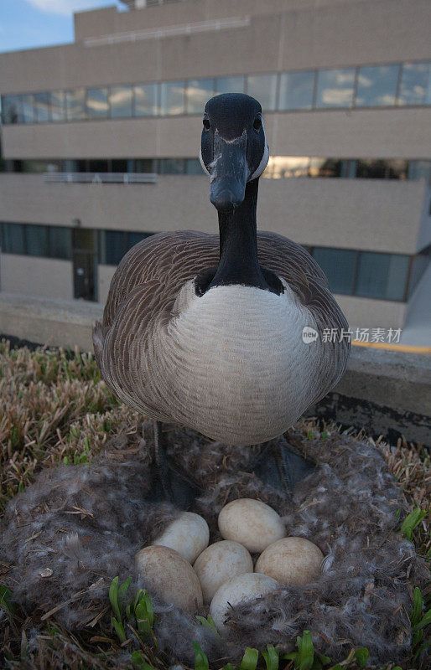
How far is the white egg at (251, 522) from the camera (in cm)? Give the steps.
Opposite edges: (218, 526), (284, 526)
Real size ≈ 8.2 cm
Size in pixels = 284 - 218 = 66 px
Focal length ≈ 490 px
Distance = focal length × real size / size in pixels = 490 × 8.2 / 66 = 60.9 cm
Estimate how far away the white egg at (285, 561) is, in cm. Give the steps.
Opposite edges: (256, 561), (323, 561)
Real size ≈ 7.4 cm
Size in pixels = 323 - 256 = 67 px
Distance = focal length × real size / size in pixels = 490 × 7.4 / 67 = 54.1 cm
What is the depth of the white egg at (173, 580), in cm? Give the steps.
Opposite edges: (137, 553), (203, 604)
Real size ≈ 8.5 cm
Size in pixels = √((203 - 137)² + (604 - 553)²) = 83 px
Distance = focal length × real size / size in pixels = 490 × 8.5 / 83 = 50.2 cm
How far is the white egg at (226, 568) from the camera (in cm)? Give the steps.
Opposite edges: (201, 588), (249, 553)
Real size ≈ 6.8 cm
Size in pixels = √((249 - 201)² + (588 - 553)²) = 59 px
Distance = focal length × real size / size in pixels = 490 × 6.8 / 59 = 56.5 cm
